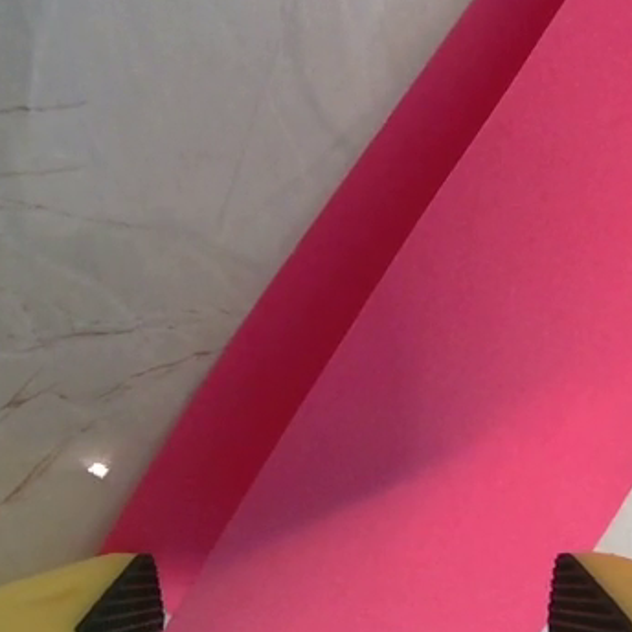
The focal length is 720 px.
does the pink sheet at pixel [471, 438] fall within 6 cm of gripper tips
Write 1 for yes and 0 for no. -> 1
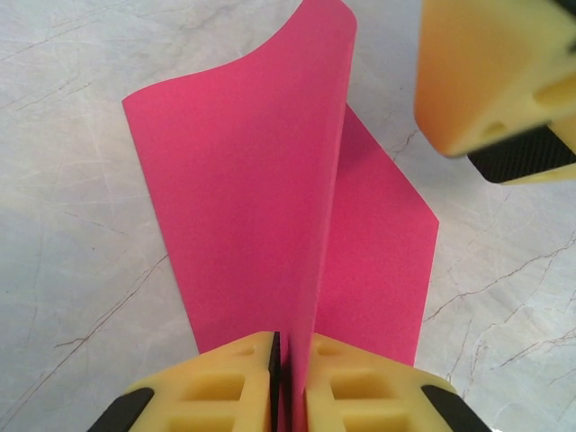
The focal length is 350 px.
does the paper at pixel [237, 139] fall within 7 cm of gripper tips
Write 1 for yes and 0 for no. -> 0
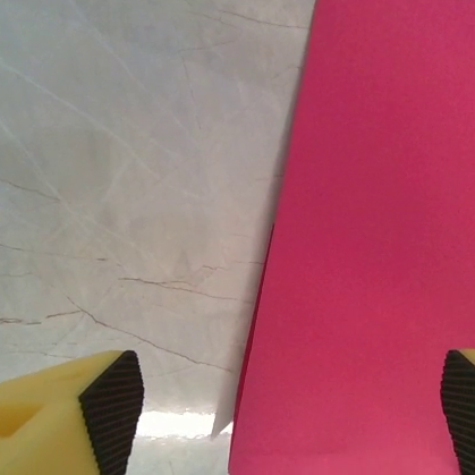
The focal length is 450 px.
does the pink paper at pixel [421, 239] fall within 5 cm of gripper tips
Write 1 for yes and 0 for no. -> 0
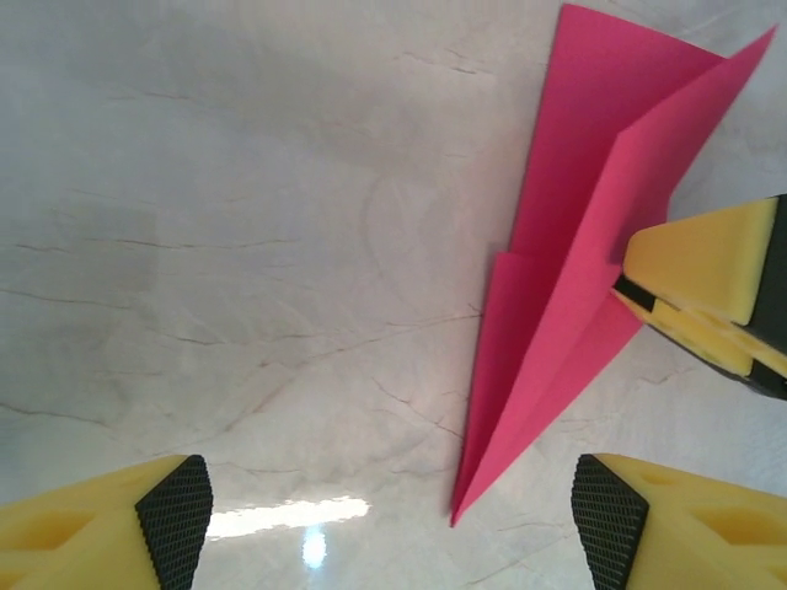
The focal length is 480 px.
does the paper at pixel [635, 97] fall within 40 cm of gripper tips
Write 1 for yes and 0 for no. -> 1
